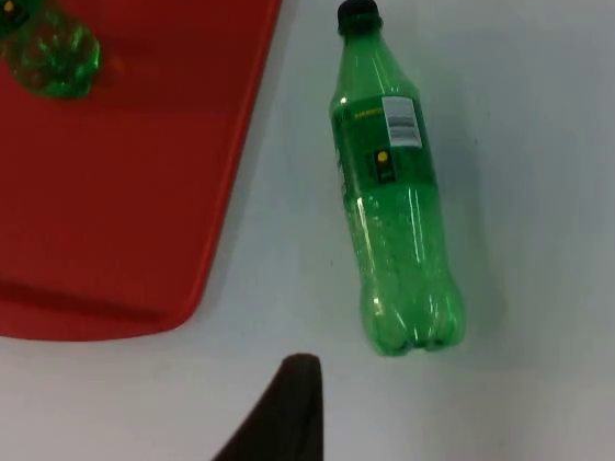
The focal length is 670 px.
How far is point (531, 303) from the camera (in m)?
0.43
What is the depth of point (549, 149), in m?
0.46
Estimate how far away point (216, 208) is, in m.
0.46
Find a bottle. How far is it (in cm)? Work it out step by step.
Position in the image: (410, 296)
Opposite edges: (344, 182), (432, 167)
Apparent size = sqrt((432 - 344)**2 + (182 - 167)**2) = 89 px
True size ~ 5.6 cm
Distance = focal length * true size / apparent size = 670 * 5.6 / 89 = 42.2 cm
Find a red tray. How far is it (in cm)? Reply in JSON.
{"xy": [117, 176], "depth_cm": 47.5}
